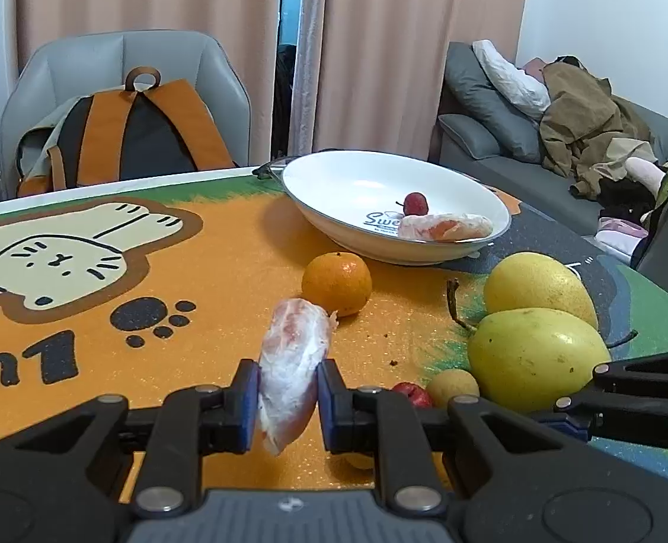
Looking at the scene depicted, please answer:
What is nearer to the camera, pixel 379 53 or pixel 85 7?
pixel 85 7

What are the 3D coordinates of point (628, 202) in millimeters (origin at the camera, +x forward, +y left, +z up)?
(1485, -1205, 269)

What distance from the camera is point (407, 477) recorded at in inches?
2.62

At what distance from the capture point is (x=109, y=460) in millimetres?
72

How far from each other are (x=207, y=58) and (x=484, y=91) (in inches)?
64.93

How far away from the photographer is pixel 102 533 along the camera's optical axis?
0.150ft

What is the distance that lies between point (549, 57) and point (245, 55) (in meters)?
1.903

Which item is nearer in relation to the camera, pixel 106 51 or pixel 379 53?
pixel 106 51

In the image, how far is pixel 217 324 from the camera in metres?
0.256

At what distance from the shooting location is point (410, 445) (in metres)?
0.078

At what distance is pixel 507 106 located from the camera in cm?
194.7

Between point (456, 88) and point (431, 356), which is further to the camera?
point (456, 88)

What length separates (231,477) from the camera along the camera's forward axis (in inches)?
6.71

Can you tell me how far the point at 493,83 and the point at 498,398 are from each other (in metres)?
2.187

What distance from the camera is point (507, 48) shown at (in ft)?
7.304

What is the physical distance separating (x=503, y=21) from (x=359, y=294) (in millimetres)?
2509

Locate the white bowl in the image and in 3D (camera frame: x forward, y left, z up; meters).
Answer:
[353, 178], at (0.442, -0.021, 0.094)

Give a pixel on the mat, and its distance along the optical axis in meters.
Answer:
[199,284], 0.287 meters

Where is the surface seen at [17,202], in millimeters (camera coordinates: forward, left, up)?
(362, 321, 71)
